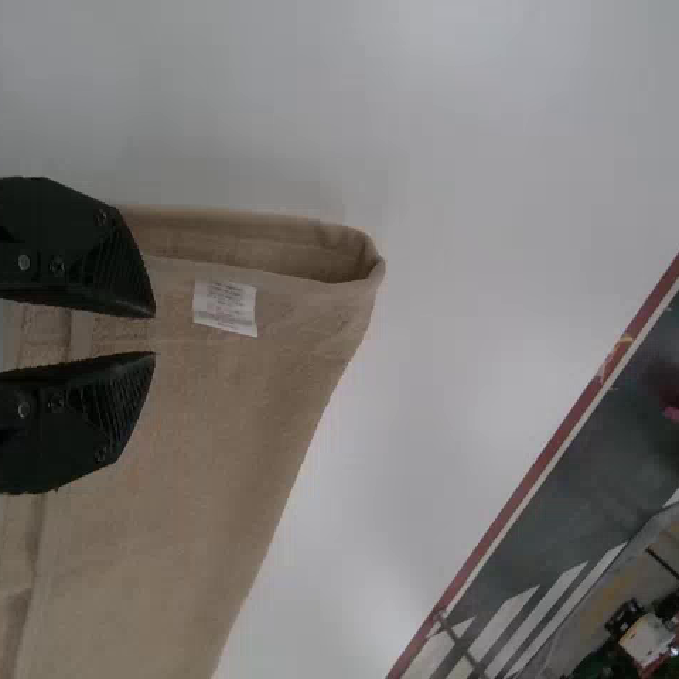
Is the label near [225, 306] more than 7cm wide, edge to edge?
no
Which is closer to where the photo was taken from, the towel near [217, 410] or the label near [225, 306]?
The label, by the look of it.
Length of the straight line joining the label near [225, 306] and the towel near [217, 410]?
Roughly 7.7cm.
